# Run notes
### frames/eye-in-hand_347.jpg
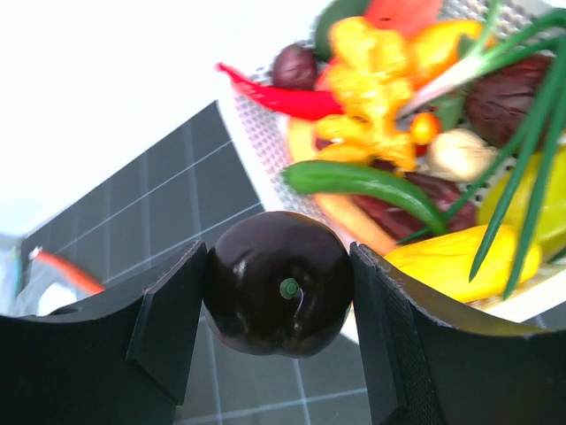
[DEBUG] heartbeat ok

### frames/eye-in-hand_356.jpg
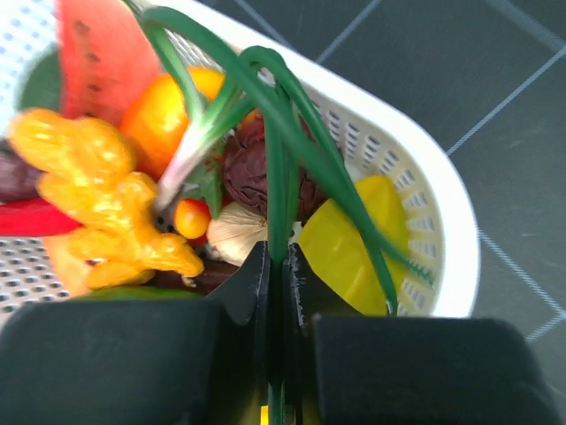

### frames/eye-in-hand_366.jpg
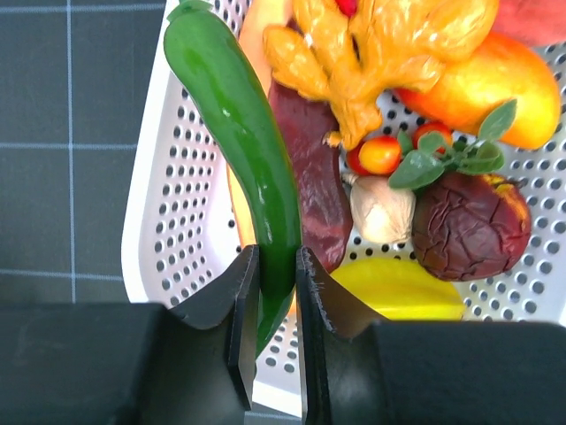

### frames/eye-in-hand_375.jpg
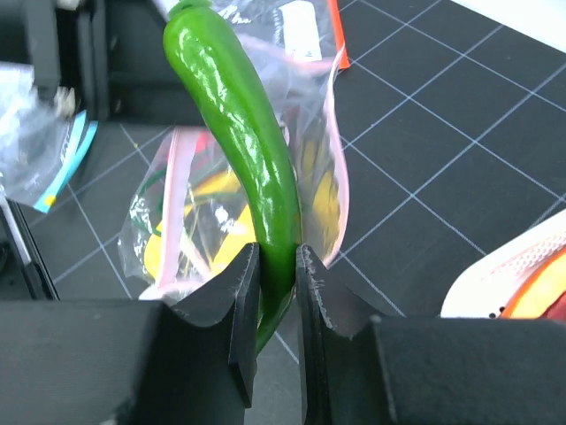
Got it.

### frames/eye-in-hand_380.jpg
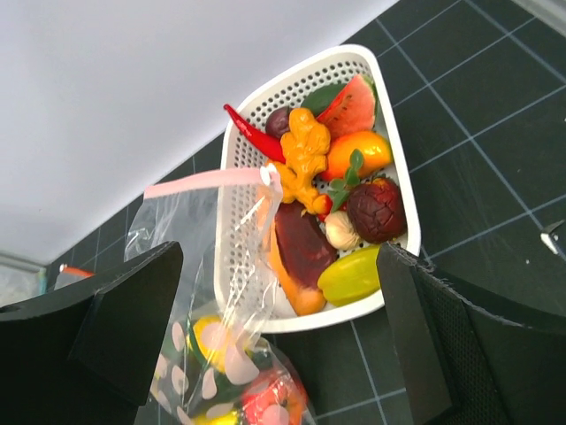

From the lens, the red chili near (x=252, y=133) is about 20 inches away.
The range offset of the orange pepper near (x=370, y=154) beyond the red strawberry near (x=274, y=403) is 3 inches.
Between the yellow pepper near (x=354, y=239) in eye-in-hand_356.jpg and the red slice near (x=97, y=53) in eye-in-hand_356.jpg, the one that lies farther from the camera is the red slice.
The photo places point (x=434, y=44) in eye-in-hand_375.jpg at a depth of 20 inches.
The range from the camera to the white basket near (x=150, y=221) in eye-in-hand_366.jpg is 8 inches.
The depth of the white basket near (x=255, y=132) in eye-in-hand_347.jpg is 14 inches.
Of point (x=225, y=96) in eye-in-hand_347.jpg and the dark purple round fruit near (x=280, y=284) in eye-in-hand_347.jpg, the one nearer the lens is the dark purple round fruit near (x=280, y=284) in eye-in-hand_347.jpg.
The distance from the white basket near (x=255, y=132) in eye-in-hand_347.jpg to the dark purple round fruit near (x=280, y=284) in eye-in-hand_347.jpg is 10 inches.
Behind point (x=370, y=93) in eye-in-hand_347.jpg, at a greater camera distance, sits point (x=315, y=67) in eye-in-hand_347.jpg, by 3 inches.
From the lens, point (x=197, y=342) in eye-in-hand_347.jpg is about 16 inches away.
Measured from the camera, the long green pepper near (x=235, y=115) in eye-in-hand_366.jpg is 5 inches away.
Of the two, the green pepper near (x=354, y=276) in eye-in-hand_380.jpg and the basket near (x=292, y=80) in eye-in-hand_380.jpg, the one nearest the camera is the green pepper.
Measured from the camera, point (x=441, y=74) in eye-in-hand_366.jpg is 8 inches away.
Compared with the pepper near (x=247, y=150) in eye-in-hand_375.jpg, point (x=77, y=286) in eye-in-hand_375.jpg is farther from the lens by 11 inches.
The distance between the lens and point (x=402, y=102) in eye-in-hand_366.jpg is 9 inches.
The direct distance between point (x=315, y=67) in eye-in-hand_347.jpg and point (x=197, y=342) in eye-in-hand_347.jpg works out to 13 inches.
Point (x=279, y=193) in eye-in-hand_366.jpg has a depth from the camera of 5 inches.
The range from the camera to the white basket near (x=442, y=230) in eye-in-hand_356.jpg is 5 inches.
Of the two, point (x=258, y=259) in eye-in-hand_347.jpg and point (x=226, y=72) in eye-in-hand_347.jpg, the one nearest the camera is point (x=258, y=259) in eye-in-hand_347.jpg.
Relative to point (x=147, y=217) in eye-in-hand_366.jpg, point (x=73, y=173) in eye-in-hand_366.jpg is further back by 4 inches.
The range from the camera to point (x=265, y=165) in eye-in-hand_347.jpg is 13 inches.
